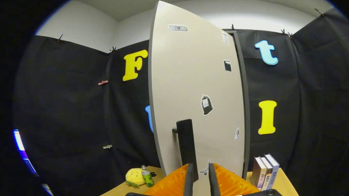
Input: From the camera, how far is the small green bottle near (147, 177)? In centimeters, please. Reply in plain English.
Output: 64.0 cm.
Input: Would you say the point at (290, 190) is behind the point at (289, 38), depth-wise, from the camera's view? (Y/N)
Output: N
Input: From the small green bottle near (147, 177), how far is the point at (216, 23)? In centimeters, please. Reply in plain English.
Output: Estimated: 150.8 cm.
